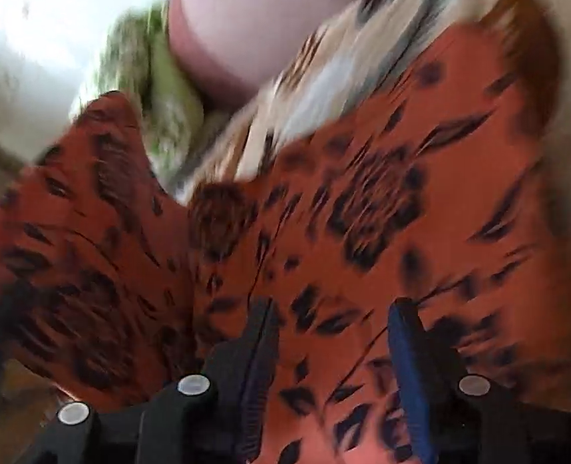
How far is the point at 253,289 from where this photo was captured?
0.291 metres

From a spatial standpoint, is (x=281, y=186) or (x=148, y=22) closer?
(x=281, y=186)

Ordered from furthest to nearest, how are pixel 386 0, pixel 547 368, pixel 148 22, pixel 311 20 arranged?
pixel 148 22 > pixel 311 20 > pixel 386 0 > pixel 547 368

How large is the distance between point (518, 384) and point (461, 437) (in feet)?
0.217

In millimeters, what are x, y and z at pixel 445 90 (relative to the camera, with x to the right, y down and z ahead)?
(90, -80, 210)

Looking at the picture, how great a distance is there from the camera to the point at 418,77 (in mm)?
237

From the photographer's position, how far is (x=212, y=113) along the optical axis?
64.3 centimetres

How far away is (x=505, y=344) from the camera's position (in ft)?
0.414

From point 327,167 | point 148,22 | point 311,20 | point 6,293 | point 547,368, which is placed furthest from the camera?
point 148,22

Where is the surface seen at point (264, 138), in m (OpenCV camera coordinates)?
(-0.025, -0.105, 0.456)

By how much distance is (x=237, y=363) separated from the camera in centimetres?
8.5

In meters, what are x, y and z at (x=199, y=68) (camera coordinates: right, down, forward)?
(-0.140, -0.252, 0.596)

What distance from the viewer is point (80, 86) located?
1.015m

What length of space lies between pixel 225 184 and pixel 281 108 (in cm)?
12.3

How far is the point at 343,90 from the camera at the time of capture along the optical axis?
360 mm

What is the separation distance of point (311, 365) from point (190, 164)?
45.6cm

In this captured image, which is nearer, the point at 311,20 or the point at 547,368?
the point at 547,368

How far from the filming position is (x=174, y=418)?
70mm

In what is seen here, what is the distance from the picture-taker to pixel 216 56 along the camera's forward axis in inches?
22.19

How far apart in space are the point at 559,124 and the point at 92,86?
69.2 centimetres

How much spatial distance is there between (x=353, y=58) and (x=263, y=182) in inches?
6.11

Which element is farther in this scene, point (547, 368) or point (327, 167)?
point (327, 167)

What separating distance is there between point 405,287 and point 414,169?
6.6cm
